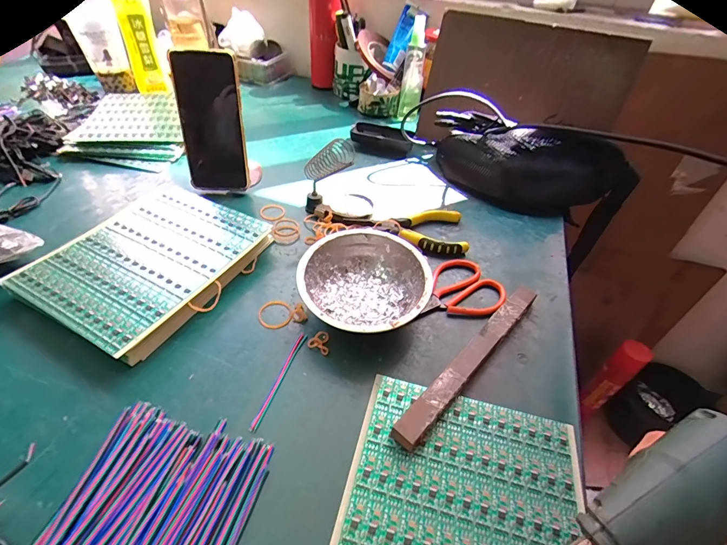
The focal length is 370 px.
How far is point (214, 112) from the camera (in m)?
0.475
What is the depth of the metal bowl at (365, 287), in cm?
37.4
